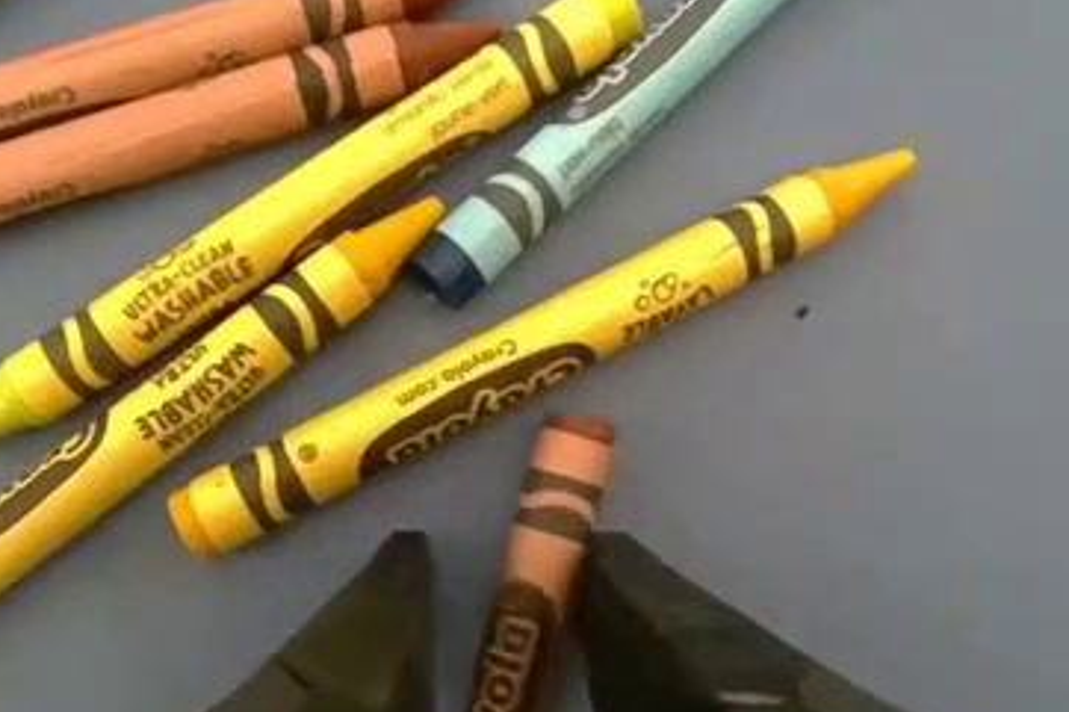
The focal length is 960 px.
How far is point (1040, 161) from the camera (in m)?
0.112
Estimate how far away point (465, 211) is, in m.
0.106
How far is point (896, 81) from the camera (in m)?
0.113
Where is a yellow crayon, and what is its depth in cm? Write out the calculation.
Position in the image: (408, 415)
Edge pixels: (178, 532), (913, 159)
Size in the image = √((913 − 178)² + (532 − 159)²) = 824 px
Physical size ≈ 9.3 cm
Distance = focal length × physical size ÷ size in the image = 960 × 9.3 ÷ 824 = 10.8 cm
